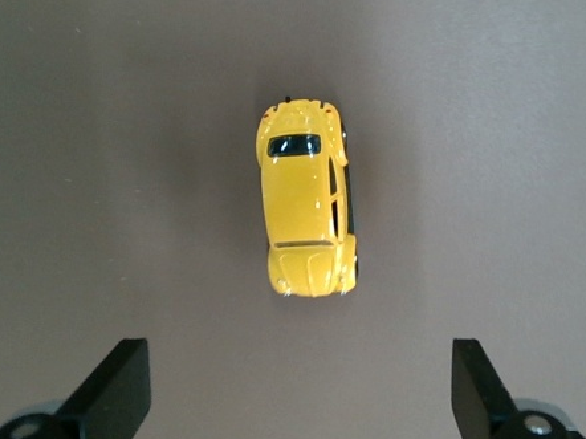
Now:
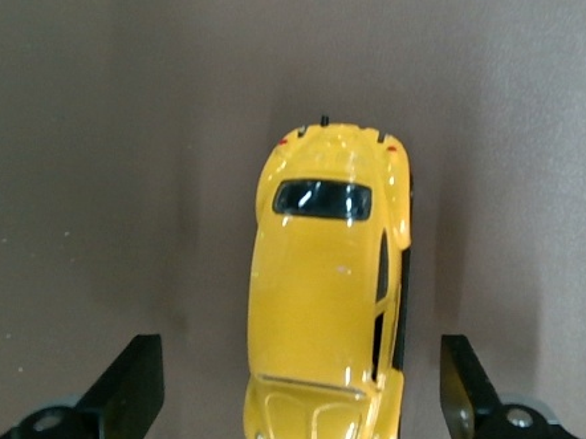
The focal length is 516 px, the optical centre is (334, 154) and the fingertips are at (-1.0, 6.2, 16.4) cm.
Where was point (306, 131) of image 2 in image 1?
[278, 107]
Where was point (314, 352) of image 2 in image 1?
[302, 227]
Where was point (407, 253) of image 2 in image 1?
[346, 168]
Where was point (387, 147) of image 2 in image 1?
[326, 110]
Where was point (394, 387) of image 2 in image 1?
[350, 242]
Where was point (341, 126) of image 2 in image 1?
[298, 101]
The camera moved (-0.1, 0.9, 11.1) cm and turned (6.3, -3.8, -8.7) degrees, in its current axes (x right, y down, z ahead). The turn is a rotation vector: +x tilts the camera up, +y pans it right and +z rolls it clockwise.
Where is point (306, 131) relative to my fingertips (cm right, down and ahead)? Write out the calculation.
Same point in image 1: (278, 107)
Lens distortion: small
Without the rotation = (278, 107) rotated by (-6.3, 3.8, 8.7) degrees = (316, 158)
Parallax in y = 158 - 131 = 27 px
Pixels from centre = 158 - 154 = 4 px
Depth = (focal length × move down - pixels from centre × move ahead) / parallax = (516 × 0.9 - 4 × 11.1) / 27 = (464.4 - 44.4) / 27 = 420 / 27 = 15.6 cm
Right of the camera = (x - centre x) × depth / focal length = (306 - 334) × 15.6 / 516 = -0.8 cm
Down from the camera = (y - centre y) × depth / focal length = (131 - 154) × 15.6 / 516 = -0.7 cm
Offset = (right, down, depth) - fingertips = (-0.8, -0.7, 15.6) - (-1.0, 6.2, 16.4) = (0.2, -6.9, -0.8) cm
Would closing now pinch that exact spot? no
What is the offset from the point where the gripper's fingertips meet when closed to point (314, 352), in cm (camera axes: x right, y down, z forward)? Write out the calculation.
Same point in image 1: (302, 227)
Lens distortion: small
Without the rotation = (302, 227) rotated by (-6.3, 3.8, 8.7) degrees = (321, 282)
Parallax in y = 282 - 352 = -70 px
Pixels from centre = 282 - 154 = 128 px
Depth = (focal length × move down - pixels from centre × move ahead) / parallax = (516 × 0.9 - 128 × 11.1) / (-70) = (464.4 - 1420.8) / (-70) = -956.4 / (-70) = 13.7 cm
Right of the camera = (x - centre x) × depth / focal length = (314 - 334) × 13.7 / 516 = -0.5 cm
Down from the camera = (y - centre y) × depth / focal length = (352 - 154) × 13.7 / 516 = 5.3 cm
Offset = (right, down, depth) - fingertips = (-0.5, 5.3, 13.7) - (-1.0, 6.2, 16.4) = (0.5, -0.9, -2.7) cm
Would closing now pinch that exact spot? maybe
